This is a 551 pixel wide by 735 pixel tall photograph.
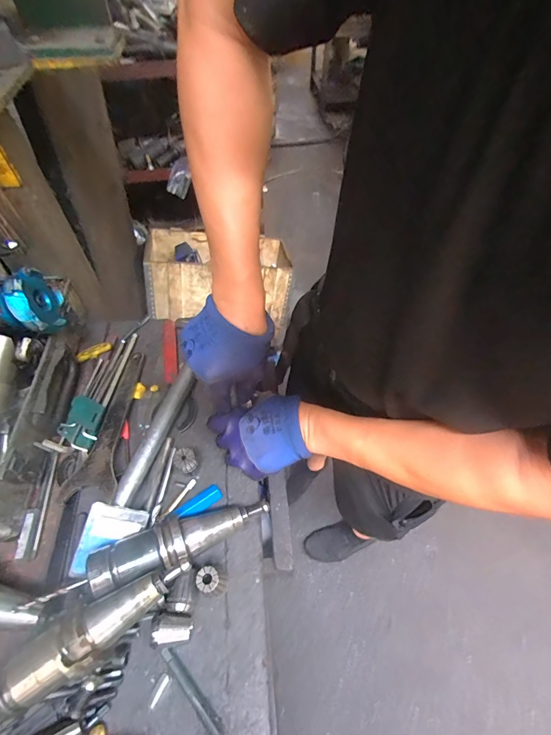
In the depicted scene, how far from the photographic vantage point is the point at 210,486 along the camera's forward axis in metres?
0.45

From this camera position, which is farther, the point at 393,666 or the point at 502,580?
the point at 502,580

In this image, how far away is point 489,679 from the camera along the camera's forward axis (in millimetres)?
955

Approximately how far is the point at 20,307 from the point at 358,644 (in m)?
1.17

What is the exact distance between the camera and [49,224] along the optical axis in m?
0.66

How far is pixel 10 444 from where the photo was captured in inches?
16.21

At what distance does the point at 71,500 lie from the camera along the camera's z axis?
1.428ft

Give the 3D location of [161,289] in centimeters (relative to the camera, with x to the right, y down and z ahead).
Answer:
(-39.1, -26.6, 123.9)

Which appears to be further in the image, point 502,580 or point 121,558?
point 502,580

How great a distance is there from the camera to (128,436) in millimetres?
494

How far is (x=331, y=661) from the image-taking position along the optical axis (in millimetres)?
976

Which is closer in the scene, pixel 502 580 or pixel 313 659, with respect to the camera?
pixel 313 659

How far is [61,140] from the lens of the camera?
827 mm

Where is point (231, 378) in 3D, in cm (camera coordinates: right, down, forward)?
(-4.7, 1.3, 38.8)

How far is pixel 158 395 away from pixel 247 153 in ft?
1.13

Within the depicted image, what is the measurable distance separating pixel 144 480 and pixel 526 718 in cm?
121.6

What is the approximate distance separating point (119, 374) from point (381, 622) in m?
1.04

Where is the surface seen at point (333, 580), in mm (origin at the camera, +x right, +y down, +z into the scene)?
(177, 649, 1074)

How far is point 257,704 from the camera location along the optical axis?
338 millimetres

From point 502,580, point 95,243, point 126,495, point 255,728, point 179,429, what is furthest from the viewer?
point 502,580

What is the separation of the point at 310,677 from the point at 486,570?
61.2 cm

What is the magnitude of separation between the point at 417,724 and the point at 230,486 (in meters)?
0.98

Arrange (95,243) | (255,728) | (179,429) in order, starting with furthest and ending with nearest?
(95,243) → (179,429) → (255,728)
